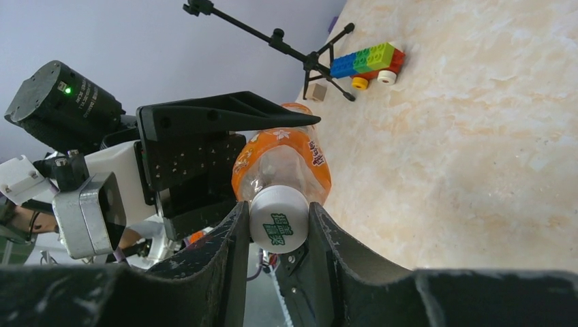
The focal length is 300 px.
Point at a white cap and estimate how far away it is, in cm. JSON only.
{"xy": [279, 206], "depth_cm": 13.5}
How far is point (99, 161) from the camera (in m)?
0.188
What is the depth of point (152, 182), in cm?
20.6
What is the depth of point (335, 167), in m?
0.535
